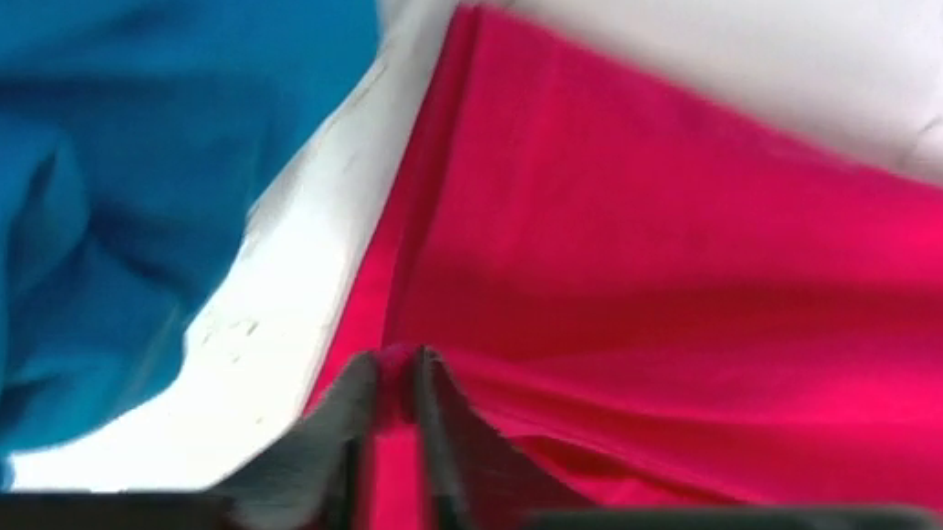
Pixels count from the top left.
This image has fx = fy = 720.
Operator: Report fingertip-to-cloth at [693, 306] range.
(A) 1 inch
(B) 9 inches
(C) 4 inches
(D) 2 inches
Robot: (C)
